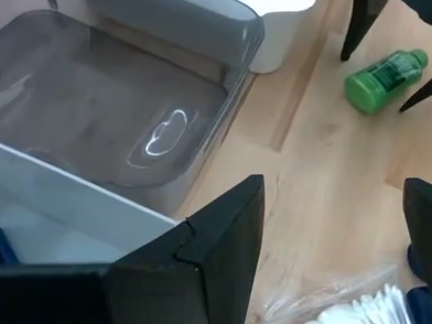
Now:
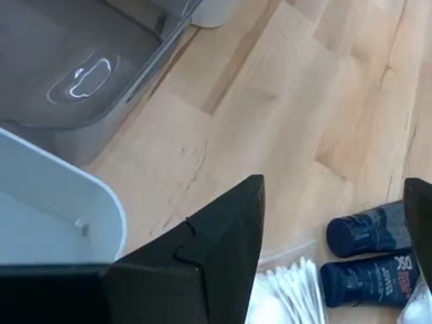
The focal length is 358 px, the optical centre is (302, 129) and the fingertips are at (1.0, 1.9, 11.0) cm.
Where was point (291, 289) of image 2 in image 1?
[379, 318]
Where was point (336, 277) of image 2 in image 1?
[424, 302]
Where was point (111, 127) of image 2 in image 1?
[192, 175]
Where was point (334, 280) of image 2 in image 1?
[422, 306]
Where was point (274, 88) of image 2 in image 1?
[334, 119]
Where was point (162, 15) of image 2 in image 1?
[223, 68]
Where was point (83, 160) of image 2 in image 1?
[171, 209]
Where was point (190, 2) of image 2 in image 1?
[246, 54]
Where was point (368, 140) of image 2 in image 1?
out of view
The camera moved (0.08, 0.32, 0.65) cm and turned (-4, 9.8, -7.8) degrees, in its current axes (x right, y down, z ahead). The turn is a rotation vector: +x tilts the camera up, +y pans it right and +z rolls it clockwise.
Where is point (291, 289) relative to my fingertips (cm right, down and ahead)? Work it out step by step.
Match in image 1: (379, 318)
Lens distortion: small
Without the rotation = (379, 318) rotated by (4, -9.8, 7.8) degrees = (292, 289)
Disparity in x = 292 - 291 = 1 px, too small to triangulate
Depth by eye: about 22.9 cm
Right of the camera = (x - centre x) * depth / focal length = (291 - 302) * 22.9 / 358 = -0.7 cm
Down from the camera = (y - centre y) * depth / focal length = (289 - 129) * 22.9 / 358 = 10.2 cm
From the fingertips = (right, down, depth) - fingertips = (-0.7, 10.2, 22.9) - (1.0, 1.9, 11.0) = (-1.7, 8.3, 11.9) cm
Between the fingers? no
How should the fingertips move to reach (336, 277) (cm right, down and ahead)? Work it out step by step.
Match in image 1: (424, 302)
Lens distortion: small
Without the rotation = (424, 302) rotated by (4, -9.8, 7.8) degrees = (335, 276)
Disparity in x = 335 - 336 = -1 px, too small to triangulate
Depth by eye: about 23.9 cm
Right of the camera = (x - centre x) * depth / focal length = (336 - 302) * 23.9 / 358 = 2.3 cm
Down from the camera = (y - centre y) * depth / focal length = (277 - 129) * 23.9 / 358 = 9.9 cm
From the fingertips = (right, down, depth) - fingertips = (2.3, 9.9, 23.9) - (1.0, 1.9, 11.0) = (1.3, 8.0, 12.9) cm
Between the fingers? no
